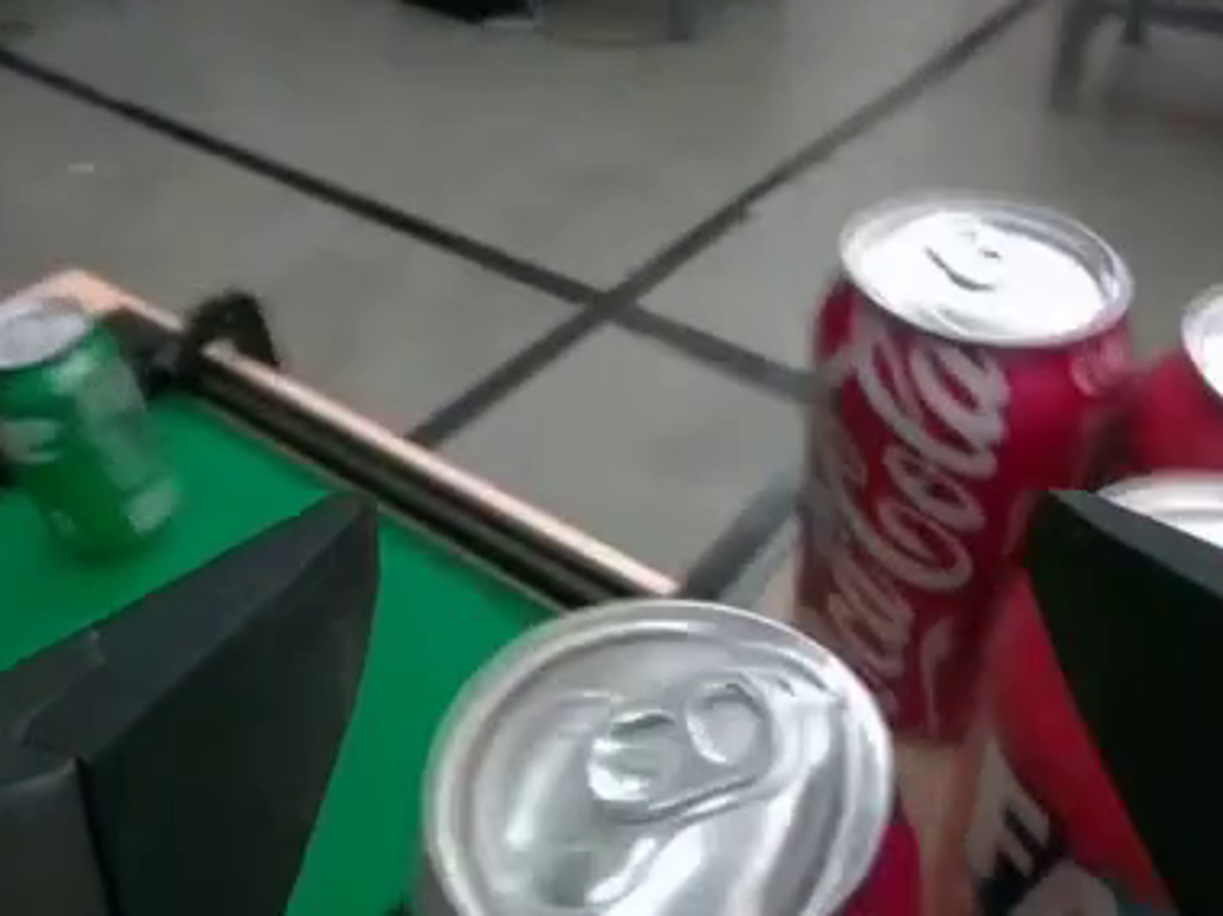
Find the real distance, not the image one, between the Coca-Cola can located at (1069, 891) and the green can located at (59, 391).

around 45.1cm

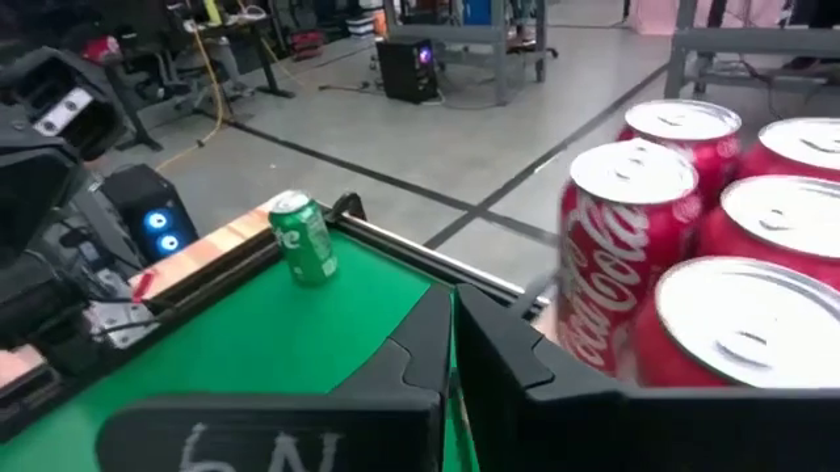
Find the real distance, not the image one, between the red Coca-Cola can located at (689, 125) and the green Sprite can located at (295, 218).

around 41.9cm

